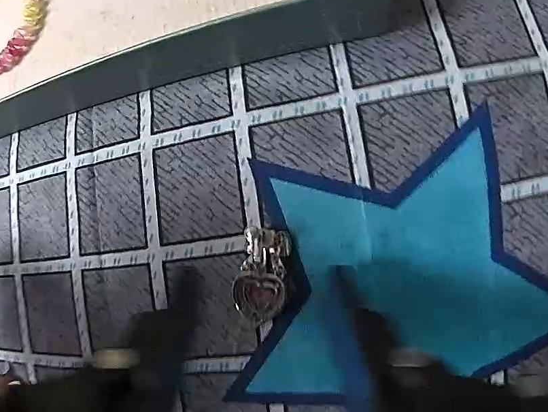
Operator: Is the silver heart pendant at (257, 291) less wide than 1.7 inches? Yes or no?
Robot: yes
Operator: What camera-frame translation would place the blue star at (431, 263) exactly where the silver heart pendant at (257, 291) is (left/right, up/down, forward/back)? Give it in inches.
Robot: left: 2.3 inches, down: 0.4 inches, forward: 0.5 inches
